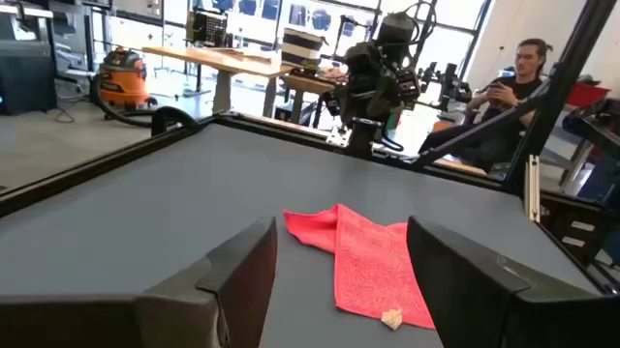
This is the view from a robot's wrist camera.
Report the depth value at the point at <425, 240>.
3.6 inches.

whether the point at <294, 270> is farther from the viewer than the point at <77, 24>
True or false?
False.

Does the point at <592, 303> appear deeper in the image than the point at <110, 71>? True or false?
False.

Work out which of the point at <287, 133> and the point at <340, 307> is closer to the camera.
The point at <340, 307>.

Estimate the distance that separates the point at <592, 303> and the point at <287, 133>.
29.6 inches.

